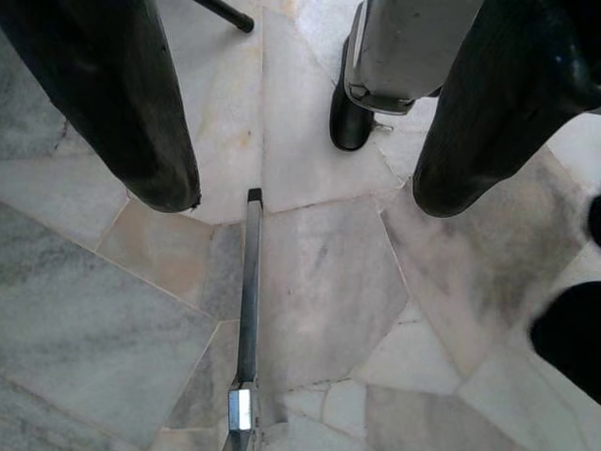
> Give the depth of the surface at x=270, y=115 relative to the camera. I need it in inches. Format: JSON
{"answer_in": 24}
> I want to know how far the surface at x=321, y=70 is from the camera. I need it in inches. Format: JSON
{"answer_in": 24}
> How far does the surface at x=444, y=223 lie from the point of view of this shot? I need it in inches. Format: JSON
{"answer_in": 25}
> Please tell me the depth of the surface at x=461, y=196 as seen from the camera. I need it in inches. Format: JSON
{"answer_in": 3}
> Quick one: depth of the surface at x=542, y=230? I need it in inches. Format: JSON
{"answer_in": 25}
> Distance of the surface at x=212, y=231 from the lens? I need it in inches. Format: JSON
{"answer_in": 25}
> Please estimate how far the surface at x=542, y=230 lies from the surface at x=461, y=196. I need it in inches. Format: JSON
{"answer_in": 26}
